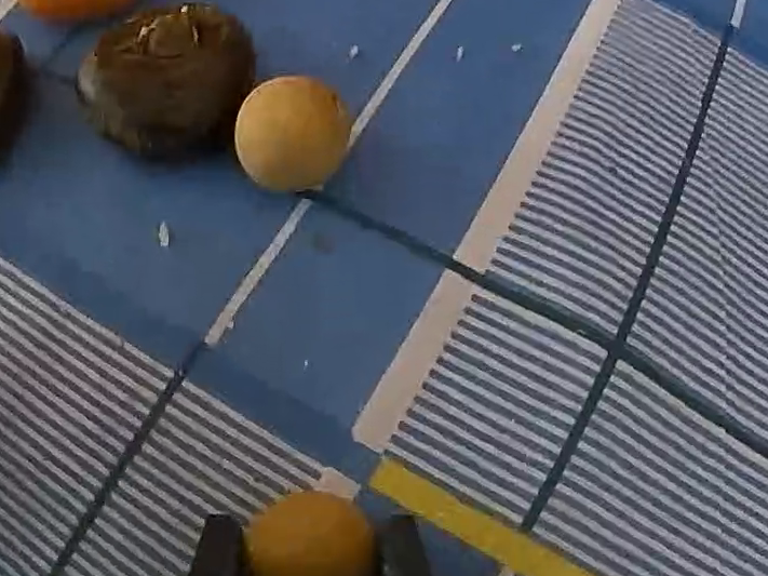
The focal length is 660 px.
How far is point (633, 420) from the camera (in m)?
0.13
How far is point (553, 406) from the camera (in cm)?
13.1
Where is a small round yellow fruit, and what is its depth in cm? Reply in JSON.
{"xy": [312, 551], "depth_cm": 10.8}
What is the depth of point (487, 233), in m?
0.14
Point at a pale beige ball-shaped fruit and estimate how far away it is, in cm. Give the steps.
Position in the image: (293, 133)
Endpoints: (233, 134), (351, 134)
Size in the image = 351 − 233 = 118 px
Actual size ≈ 2.6 cm
Depth = focal length × actual size ÷ size in the image = 660 × 2.6 ÷ 118 = 14.5 cm
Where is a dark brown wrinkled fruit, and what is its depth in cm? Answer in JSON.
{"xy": [166, 79], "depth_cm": 14.1}
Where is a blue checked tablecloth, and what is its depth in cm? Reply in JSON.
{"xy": [701, 209], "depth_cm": 13.9}
